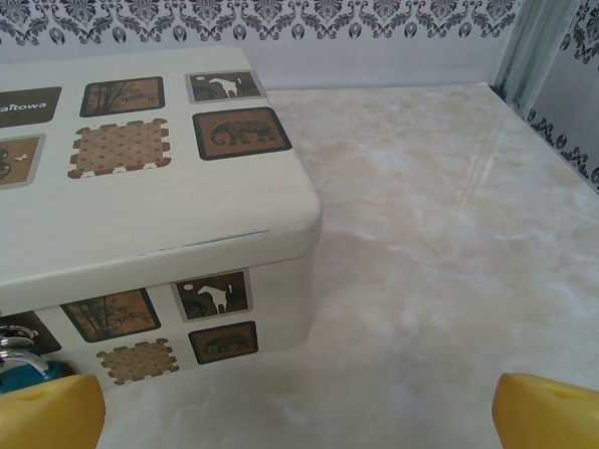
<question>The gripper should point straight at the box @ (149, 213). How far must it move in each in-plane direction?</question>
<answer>5.2 cm left; 2.2 cm up</answer>
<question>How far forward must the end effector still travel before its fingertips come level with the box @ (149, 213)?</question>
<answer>6.1 cm</answer>
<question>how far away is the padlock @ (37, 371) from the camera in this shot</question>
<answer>14.6 cm</answer>
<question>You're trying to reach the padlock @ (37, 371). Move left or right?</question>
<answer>left</answer>
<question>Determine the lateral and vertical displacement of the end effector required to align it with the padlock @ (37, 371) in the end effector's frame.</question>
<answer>9.7 cm left; 3.3 cm down</answer>
